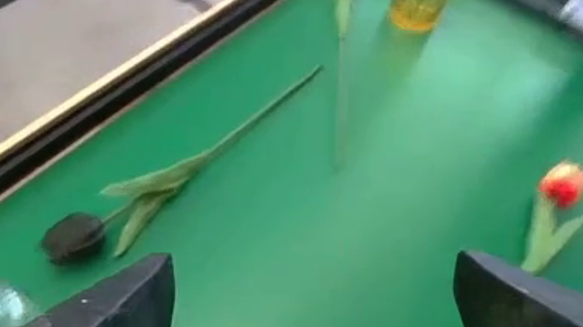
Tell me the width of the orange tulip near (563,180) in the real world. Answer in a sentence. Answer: The breadth of the orange tulip near (563,180) is about 42 mm.
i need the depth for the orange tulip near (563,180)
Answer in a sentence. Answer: The image puts the orange tulip near (563,180) at a depth of 447 mm.
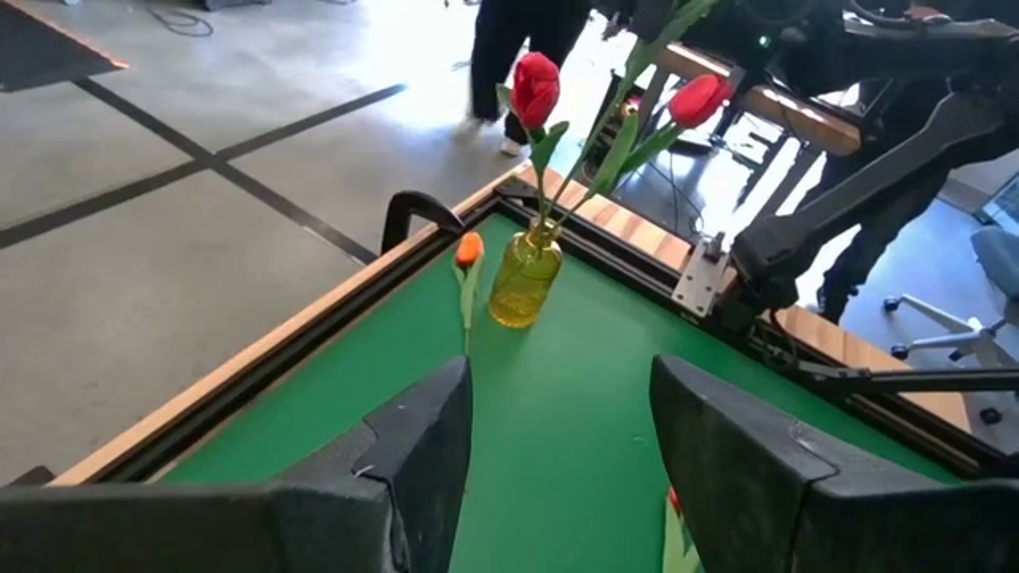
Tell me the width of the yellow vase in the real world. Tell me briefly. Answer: The breadth of the yellow vase is about 60 mm.
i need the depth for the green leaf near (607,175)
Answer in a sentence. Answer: The image puts the green leaf near (607,175) at a depth of 456 mm.
